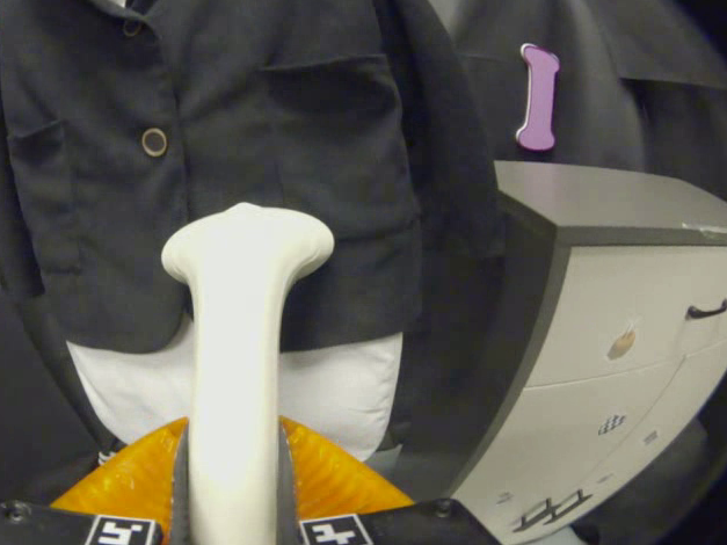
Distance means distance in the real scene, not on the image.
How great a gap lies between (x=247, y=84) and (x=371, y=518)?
0.28 meters

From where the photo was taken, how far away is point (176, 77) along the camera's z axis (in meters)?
0.21

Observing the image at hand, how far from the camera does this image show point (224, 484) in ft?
0.29

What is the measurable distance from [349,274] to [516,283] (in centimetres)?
14.0

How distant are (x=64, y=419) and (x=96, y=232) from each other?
95.1 centimetres

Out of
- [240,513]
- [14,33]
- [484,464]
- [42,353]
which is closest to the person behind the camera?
[240,513]

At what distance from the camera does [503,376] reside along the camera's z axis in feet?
1.04

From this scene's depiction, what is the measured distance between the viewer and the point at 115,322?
267mm

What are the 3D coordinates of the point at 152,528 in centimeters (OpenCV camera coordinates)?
(-3.9, 6.6, 5.3)

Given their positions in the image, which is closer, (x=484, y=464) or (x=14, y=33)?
(x=14, y=33)

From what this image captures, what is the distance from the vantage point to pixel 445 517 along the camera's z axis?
0.07 metres

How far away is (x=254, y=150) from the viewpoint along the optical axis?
0.795 feet

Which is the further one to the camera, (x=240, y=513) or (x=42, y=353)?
(x=42, y=353)

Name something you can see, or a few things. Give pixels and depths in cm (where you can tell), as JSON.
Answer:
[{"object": "jacket", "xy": [216, 104], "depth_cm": 22.4}, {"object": "pale cabinet", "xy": [633, 336]}, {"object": "steamer", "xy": [237, 360]}, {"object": "white form", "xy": [343, 389], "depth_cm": 29.4}]

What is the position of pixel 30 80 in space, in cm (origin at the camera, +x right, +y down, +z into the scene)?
(-26.8, -20.4, 18.4)

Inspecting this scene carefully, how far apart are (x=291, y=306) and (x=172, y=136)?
0.552 feet

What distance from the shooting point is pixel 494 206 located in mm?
285

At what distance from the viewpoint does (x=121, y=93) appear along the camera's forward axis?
0.680 ft
